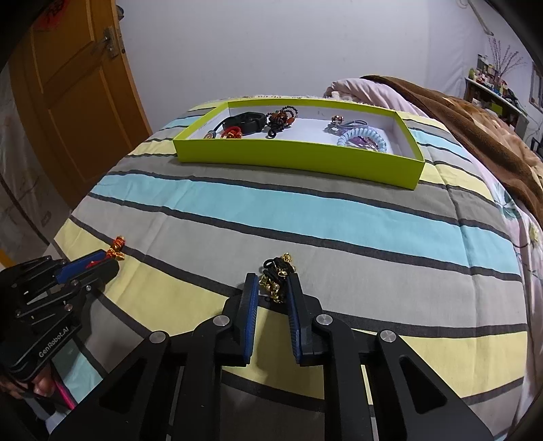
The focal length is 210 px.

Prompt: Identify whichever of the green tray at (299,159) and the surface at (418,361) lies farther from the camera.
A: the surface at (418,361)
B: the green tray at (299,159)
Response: B

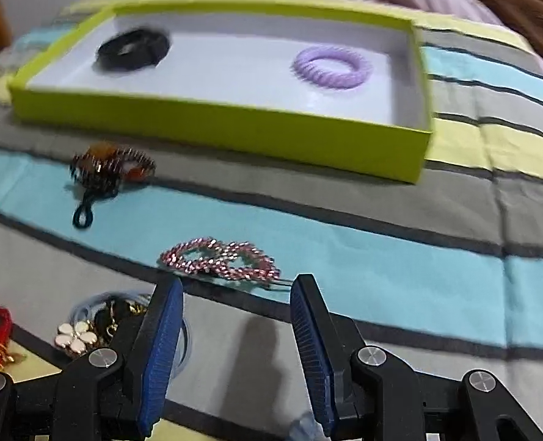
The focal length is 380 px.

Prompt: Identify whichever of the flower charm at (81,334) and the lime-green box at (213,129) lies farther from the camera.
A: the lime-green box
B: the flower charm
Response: A

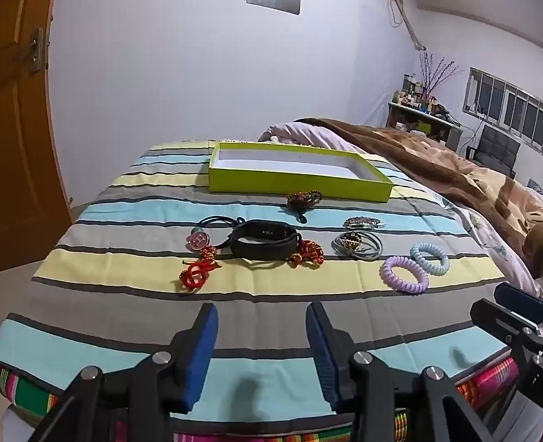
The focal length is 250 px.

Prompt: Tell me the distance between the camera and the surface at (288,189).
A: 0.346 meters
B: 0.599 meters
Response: A

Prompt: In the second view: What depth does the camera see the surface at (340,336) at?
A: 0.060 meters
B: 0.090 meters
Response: B

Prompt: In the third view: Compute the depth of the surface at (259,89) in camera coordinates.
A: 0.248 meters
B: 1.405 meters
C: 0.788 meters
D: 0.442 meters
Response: B

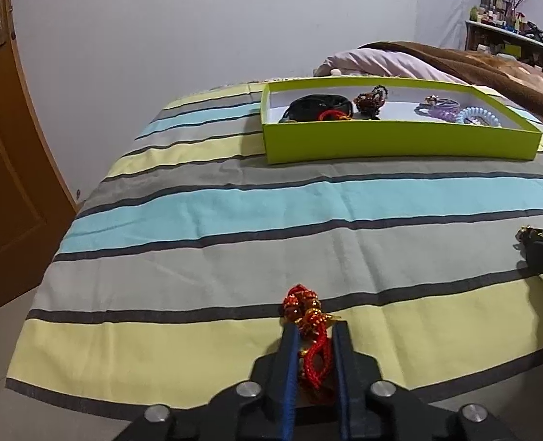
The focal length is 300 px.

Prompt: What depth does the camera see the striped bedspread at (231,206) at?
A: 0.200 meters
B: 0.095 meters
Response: A

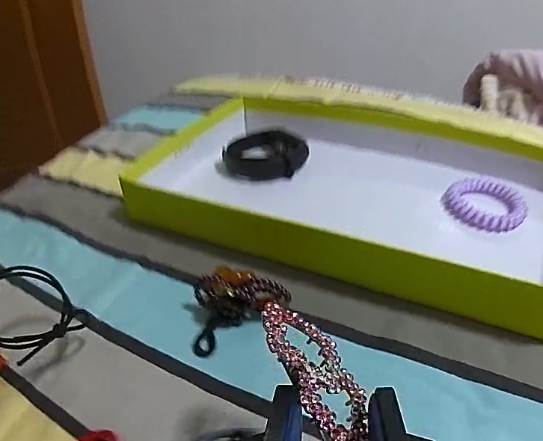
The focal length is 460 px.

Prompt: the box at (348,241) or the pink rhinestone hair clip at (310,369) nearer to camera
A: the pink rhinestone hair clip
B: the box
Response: A

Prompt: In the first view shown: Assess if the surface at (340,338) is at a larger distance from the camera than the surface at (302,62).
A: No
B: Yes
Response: A

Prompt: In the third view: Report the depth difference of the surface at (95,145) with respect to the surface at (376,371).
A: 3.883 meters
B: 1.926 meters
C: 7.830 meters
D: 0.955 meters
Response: D

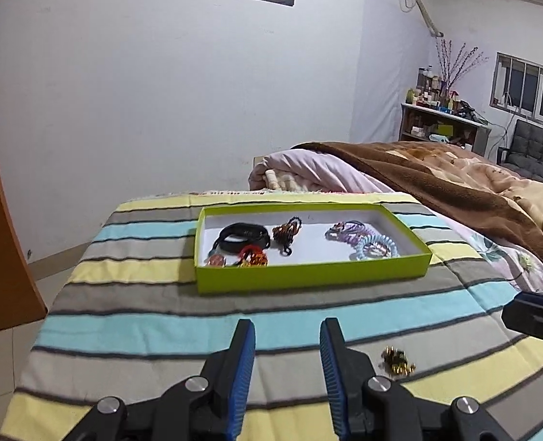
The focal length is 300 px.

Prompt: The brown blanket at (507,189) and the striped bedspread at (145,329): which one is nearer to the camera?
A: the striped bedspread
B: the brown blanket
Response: A

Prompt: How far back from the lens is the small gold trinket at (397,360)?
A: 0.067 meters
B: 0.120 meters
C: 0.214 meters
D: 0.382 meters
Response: C

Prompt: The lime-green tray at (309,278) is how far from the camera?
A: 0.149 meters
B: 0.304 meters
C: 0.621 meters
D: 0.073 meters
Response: B

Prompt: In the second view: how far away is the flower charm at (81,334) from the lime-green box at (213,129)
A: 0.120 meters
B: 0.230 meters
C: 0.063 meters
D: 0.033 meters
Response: A

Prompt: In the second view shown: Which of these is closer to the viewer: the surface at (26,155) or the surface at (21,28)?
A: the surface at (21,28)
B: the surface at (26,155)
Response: B

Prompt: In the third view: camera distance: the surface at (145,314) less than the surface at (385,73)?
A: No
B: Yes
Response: B

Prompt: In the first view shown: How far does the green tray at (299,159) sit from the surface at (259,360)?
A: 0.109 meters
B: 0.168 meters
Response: B

